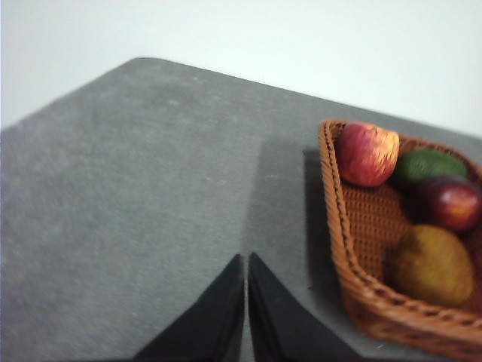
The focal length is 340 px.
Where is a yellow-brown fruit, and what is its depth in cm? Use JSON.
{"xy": [431, 264], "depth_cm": 25.0}
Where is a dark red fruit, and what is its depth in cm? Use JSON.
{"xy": [450, 202], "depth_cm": 33.1}
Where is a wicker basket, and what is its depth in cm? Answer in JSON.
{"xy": [340, 226], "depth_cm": 25.2}
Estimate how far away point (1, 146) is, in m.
0.342
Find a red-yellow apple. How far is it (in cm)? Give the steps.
Position in the image: (367, 153)
Edges: (360, 185), (372, 124)
Size in the image = sqrt((372 - 360)^2 + (185 - 124)^2) = 62 px
True size: about 7.0 cm
Distance = focal length * true size / size in the image = 340 * 7.0 / 62 = 38.4 cm
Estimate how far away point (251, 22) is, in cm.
65.0
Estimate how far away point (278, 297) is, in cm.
9.0
